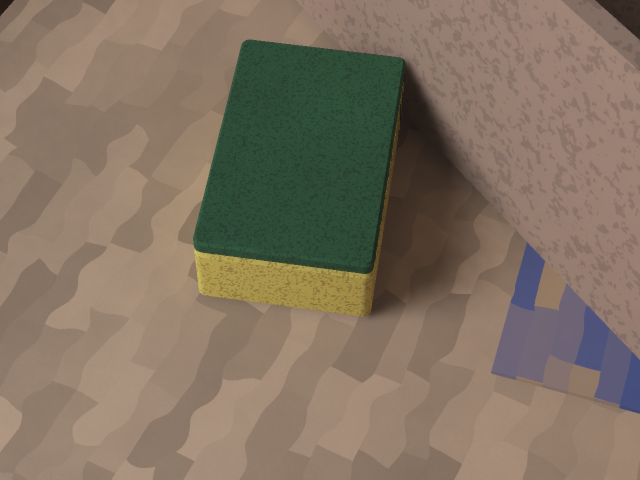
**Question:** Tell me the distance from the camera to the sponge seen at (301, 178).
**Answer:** Approx. 499 mm

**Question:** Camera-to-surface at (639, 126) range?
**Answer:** Approx. 426 mm

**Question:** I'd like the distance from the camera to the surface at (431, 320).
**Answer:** Approx. 506 mm

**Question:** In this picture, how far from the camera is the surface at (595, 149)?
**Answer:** Approx. 453 mm

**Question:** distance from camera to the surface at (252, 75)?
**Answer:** Approx. 526 mm

